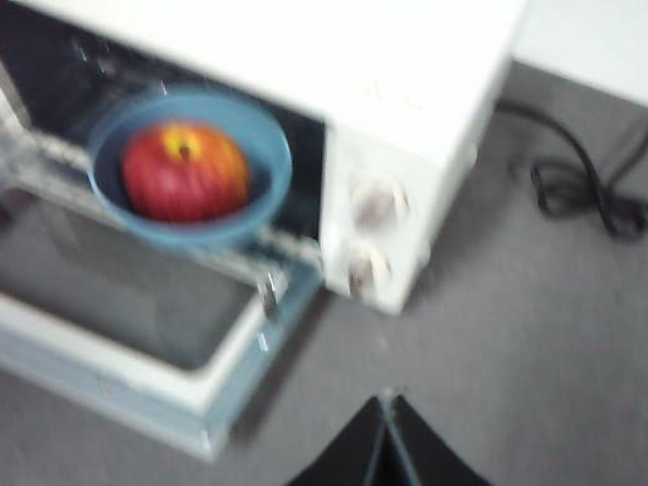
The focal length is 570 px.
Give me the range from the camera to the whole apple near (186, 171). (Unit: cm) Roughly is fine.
around 33 cm
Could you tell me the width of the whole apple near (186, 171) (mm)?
around 74 mm
